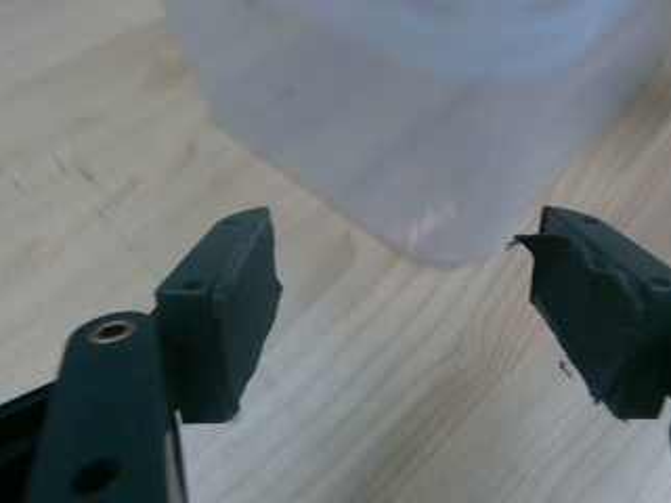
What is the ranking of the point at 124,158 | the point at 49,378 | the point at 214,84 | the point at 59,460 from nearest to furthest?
1. the point at 59,460
2. the point at 49,378
3. the point at 214,84
4. the point at 124,158

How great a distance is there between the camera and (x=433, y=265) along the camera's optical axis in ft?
0.59

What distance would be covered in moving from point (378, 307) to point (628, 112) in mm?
170

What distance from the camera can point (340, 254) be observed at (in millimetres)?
189

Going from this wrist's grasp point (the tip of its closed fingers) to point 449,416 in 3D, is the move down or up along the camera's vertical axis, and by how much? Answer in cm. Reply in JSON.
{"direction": "down", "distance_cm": 5.3}

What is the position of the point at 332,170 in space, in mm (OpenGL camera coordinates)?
(-1, 33, -186)

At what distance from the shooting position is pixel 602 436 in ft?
0.46

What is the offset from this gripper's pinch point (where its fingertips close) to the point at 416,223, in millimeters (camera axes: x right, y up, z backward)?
(11, 13, -59)

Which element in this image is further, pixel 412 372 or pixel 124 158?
pixel 124 158

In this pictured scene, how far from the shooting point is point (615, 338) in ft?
0.25

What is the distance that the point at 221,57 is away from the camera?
193 millimetres

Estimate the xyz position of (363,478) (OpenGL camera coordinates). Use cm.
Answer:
(0.9, -7.1, -14.1)

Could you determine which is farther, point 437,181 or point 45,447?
point 437,181

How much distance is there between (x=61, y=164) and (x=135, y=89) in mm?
62

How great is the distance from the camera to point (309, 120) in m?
0.17

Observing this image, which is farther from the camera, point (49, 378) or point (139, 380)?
point (49, 378)

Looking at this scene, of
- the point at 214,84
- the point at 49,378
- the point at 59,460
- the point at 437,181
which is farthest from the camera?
the point at 214,84

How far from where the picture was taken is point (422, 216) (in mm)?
165

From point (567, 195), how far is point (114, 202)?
20.6cm

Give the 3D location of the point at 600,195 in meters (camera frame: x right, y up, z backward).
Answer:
(0.118, 0.025, -0.192)

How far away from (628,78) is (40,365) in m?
0.28

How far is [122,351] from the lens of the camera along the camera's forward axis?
0.07 m

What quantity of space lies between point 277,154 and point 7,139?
15.1 cm

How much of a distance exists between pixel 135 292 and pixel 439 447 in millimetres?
130

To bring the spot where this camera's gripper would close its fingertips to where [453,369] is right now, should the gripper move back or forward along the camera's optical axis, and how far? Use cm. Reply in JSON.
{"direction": "forward", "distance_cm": 4.6}

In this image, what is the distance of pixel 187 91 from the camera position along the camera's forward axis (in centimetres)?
26.3

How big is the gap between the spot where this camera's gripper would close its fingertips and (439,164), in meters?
0.04
